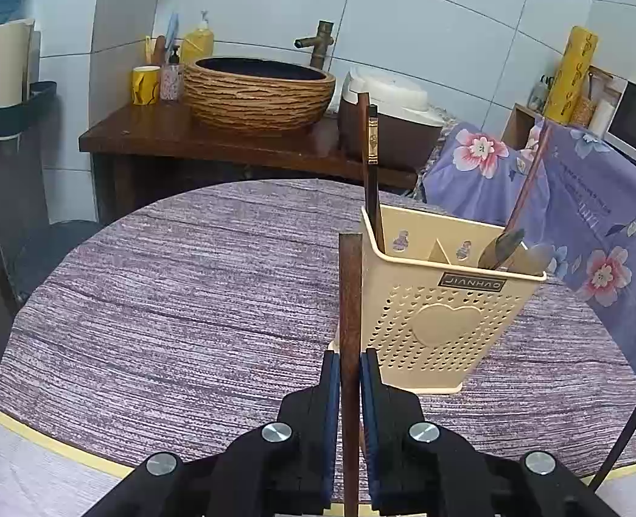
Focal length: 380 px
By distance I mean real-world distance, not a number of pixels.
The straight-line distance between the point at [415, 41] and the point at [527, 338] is 101.0 cm.
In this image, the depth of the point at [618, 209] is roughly 69.2 cm.
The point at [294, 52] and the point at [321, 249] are 83.5 cm apart.
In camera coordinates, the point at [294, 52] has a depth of 103.3 cm.
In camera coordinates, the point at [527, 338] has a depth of 41.1 cm.
